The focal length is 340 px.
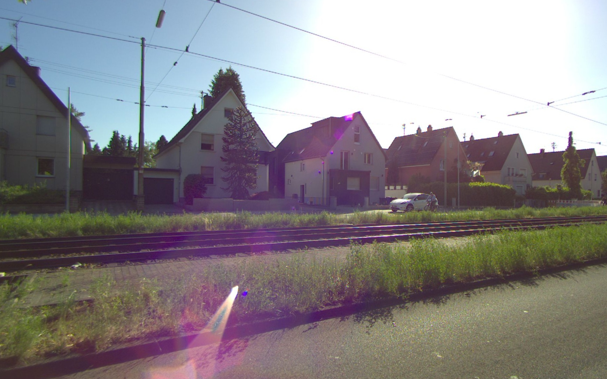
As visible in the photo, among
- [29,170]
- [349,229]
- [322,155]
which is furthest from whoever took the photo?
[322,155]

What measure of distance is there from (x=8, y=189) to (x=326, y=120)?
27857mm

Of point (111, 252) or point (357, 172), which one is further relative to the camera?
point (357, 172)

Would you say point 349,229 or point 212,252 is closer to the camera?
point 212,252

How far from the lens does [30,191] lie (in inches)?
825

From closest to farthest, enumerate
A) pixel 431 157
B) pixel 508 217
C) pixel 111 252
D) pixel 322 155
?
pixel 111 252 < pixel 508 217 < pixel 322 155 < pixel 431 157

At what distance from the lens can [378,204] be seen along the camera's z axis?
32.1 metres

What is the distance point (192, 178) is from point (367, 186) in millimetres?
20750

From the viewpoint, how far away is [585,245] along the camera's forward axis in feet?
27.2

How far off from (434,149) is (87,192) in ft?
128

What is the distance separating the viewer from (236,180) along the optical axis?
89.4 feet

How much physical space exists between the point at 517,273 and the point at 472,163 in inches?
2179

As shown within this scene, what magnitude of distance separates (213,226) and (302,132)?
34433 mm

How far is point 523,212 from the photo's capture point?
24.4 m

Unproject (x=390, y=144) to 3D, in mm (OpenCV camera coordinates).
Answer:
(13717, -6809, 54194)

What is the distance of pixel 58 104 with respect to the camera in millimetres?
24373

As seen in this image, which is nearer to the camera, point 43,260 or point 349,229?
point 43,260

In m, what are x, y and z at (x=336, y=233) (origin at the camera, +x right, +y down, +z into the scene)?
(1.20, 1.55, 12.46)

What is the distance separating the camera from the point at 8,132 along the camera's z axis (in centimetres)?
2314

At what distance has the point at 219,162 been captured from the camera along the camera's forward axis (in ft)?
100

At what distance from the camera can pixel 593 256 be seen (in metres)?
8.01

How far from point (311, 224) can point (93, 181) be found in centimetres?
2068

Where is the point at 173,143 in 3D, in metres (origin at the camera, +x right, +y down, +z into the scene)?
(-11.33, -3.80, 29.88)
